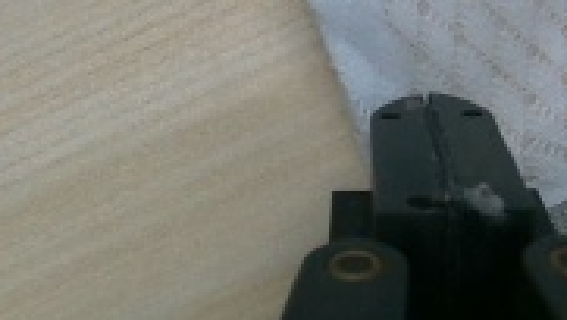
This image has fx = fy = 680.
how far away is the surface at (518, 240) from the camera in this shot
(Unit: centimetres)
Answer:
7.5 centimetres
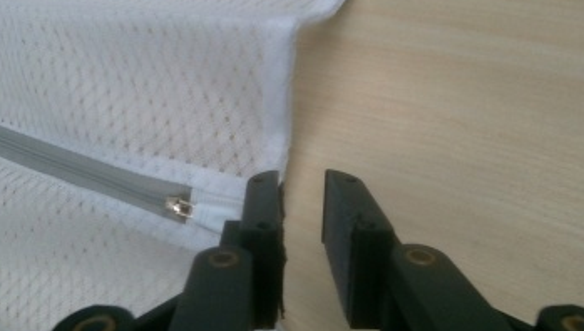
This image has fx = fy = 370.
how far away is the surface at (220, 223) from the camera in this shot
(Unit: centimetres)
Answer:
14.9 centimetres
